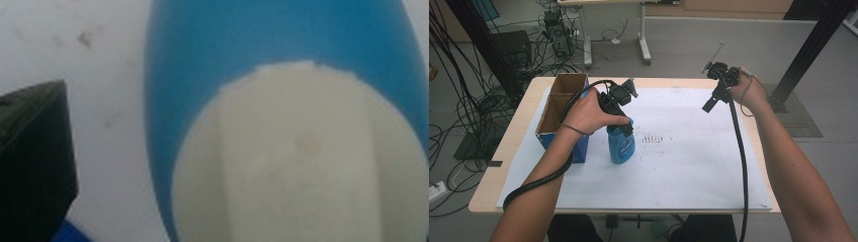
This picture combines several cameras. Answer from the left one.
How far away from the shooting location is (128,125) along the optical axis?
259 mm

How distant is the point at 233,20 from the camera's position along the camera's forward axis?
0.077 meters

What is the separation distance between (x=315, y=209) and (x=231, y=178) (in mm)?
10

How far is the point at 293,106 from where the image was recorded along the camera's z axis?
0.062m

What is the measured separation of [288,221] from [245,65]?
0.074 feet

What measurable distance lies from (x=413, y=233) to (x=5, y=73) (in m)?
0.239

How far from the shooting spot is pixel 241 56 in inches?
2.81

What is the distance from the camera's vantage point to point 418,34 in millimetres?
239

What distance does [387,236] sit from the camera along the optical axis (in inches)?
2.39

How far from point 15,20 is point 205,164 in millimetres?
222

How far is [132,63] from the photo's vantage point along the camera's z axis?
25.4 cm

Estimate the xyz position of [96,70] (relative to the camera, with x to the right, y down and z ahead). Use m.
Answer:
(-0.057, -0.025, 0.257)

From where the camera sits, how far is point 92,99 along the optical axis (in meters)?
0.259

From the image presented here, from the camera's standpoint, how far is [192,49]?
7.9 centimetres

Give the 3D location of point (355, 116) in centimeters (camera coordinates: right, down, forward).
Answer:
(1.7, -0.1, 6.0)

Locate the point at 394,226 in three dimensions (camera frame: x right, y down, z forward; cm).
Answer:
(2.1, 1.2, 6.1)
